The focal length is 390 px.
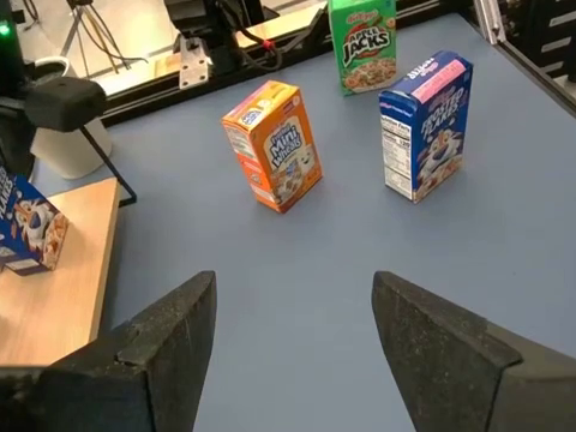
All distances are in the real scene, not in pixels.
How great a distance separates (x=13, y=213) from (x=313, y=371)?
0.325 m

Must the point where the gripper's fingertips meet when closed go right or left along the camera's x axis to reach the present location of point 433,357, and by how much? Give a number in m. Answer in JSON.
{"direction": "right", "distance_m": 0.026}

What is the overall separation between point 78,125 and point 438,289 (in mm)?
331

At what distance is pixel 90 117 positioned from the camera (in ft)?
1.009

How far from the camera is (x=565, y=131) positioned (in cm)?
42.4

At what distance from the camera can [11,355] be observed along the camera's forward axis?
0.345 meters

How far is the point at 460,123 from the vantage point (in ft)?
1.230

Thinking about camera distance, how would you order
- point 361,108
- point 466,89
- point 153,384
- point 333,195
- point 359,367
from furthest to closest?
point 361,108 > point 333,195 > point 466,89 > point 359,367 > point 153,384

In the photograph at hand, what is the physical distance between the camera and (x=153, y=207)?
49.1 centimetres

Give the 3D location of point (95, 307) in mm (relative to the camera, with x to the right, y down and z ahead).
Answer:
(-187, 89, 362)

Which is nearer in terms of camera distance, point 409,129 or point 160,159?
point 409,129

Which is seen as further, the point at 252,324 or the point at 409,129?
the point at 252,324

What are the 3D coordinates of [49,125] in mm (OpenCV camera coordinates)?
(-187, -71, 290)

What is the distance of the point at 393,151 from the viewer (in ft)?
1.238

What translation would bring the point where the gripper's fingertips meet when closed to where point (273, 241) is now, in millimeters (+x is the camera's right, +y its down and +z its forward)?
(-19, 8, 307)

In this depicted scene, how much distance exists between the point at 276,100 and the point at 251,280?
0.178 meters

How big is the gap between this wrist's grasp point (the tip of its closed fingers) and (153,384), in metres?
0.056

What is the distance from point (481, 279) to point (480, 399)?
1.031 ft

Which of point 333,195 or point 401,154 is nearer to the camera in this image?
point 401,154

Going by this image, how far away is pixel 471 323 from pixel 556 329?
298 mm

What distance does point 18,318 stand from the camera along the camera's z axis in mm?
371

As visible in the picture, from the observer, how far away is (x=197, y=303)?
0.271 ft

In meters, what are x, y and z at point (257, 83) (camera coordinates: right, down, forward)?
(-0.049, -0.207, 0.608)

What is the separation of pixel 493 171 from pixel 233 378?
1.081 feet

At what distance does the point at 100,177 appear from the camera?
55.4 centimetres

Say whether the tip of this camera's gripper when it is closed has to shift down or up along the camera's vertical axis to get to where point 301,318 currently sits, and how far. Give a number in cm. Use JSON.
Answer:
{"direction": "down", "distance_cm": 7.4}

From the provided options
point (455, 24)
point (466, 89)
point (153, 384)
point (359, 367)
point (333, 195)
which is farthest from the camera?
point (455, 24)
